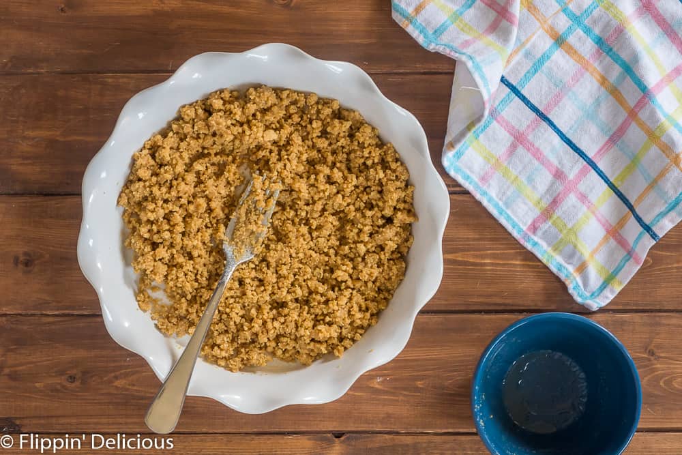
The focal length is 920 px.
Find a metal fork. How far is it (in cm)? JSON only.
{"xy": [187, 360], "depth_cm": 65.7}
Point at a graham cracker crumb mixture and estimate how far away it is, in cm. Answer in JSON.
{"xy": [303, 234], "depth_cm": 68.7}
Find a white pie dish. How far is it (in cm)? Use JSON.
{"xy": [121, 275], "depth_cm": 69.6}
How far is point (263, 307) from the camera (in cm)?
69.0
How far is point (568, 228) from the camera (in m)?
0.720
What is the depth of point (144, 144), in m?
0.681
